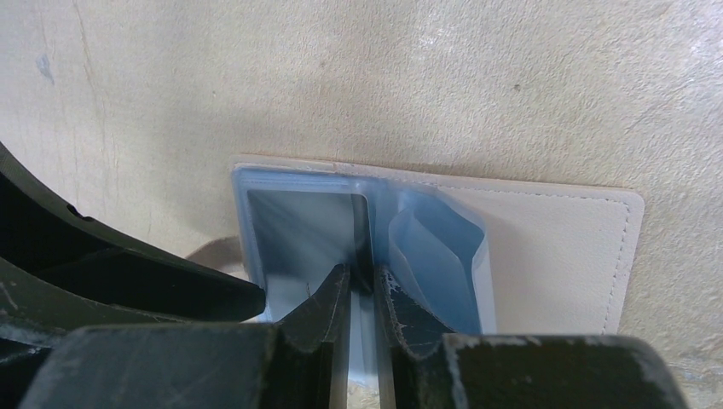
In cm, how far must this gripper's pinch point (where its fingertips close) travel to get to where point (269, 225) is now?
4.8

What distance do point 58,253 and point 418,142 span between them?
0.125 meters

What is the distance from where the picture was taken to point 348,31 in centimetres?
12.6

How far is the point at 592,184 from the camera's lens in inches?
4.22

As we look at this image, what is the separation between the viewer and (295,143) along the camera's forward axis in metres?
0.154

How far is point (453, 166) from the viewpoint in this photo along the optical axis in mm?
125

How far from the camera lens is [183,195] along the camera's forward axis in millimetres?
203

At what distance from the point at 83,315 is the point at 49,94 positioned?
0.221 m

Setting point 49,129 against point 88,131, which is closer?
point 88,131

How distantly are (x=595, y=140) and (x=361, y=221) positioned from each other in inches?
3.18

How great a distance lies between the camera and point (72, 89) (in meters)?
0.220

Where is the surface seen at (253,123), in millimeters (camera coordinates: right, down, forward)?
(-50, -37, 161)

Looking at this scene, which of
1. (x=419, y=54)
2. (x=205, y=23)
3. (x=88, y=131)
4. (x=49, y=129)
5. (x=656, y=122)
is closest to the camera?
(x=656, y=122)

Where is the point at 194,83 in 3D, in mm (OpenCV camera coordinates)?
(-80, -58, 170)

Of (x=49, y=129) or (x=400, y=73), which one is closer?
(x=400, y=73)

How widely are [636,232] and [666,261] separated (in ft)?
0.038

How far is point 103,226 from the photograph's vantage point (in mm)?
136

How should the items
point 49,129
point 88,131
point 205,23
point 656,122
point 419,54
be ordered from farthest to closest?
point 49,129 → point 88,131 → point 205,23 → point 419,54 → point 656,122

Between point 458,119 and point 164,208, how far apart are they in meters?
0.180

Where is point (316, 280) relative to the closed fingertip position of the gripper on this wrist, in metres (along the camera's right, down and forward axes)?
(-0.021, 0.005, 0.012)

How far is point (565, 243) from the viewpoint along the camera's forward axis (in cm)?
11.6

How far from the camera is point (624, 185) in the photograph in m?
0.104

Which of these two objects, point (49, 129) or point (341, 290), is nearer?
point (341, 290)

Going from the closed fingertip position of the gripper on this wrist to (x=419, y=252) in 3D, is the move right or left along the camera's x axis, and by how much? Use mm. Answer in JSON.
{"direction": "right", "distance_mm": 21}

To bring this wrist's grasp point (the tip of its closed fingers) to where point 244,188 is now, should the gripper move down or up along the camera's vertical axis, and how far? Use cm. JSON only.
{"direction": "up", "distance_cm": 3.5}

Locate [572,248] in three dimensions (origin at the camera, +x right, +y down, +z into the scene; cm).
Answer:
(6.4, 1.2, 11.6)

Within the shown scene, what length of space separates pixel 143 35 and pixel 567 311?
8.53 inches
